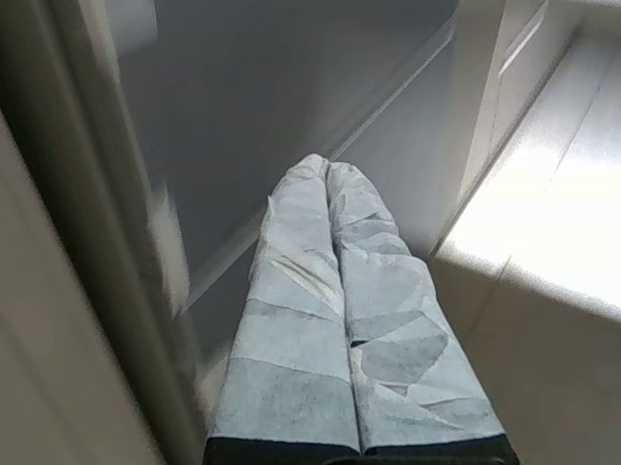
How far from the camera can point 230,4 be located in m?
0.411

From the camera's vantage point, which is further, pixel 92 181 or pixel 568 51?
pixel 568 51

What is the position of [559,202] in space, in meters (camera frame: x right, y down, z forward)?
(0.692, -0.086, 1.632)

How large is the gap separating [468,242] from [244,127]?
3.804 ft

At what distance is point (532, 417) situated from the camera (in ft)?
3.833

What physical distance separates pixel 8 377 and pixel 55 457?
120mm

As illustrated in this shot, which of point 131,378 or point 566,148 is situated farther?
point 566,148

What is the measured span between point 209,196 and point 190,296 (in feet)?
0.287

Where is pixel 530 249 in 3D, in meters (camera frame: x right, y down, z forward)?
(0.561, 0.043, 1.506)

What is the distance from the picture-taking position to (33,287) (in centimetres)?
43.6

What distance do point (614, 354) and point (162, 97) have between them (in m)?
1.216

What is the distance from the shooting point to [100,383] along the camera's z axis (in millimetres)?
544

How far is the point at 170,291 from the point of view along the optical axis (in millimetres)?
469

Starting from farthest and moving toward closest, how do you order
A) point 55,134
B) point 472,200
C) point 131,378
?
point 472,200 > point 131,378 > point 55,134

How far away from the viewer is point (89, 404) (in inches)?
21.14

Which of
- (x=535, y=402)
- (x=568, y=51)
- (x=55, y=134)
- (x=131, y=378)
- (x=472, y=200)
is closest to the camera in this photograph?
(x=55, y=134)

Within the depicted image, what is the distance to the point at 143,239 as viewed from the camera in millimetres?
434

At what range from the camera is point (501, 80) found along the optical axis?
1.462 meters

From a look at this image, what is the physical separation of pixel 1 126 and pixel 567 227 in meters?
1.482

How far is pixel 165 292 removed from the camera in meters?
0.471

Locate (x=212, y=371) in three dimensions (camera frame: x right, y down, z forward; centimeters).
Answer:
(-9.6, 13.4, 55.1)

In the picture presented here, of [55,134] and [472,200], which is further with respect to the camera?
[472,200]

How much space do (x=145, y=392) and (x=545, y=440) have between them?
85.1cm
